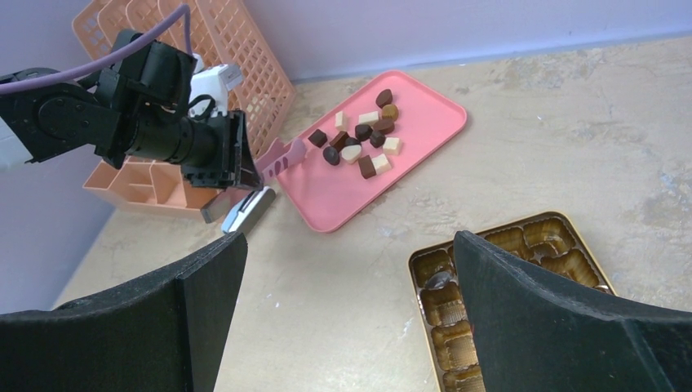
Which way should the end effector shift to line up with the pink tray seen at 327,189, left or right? Left
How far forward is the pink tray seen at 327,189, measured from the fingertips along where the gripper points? 29.4 centimeters
